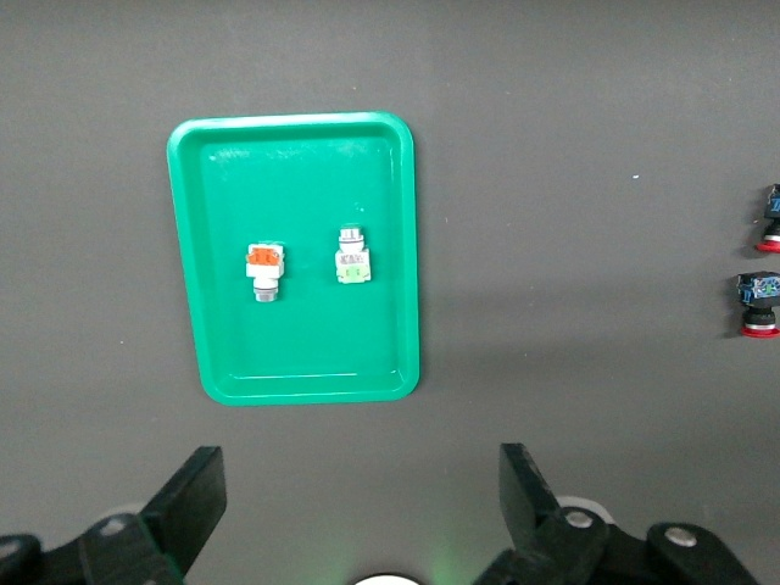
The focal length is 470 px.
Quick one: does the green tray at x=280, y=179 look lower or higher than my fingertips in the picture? higher
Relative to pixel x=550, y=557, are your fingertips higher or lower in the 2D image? higher
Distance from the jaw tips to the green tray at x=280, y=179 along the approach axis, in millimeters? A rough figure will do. 388 mm
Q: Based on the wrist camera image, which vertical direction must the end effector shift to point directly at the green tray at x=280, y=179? up
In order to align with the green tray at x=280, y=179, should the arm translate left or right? left
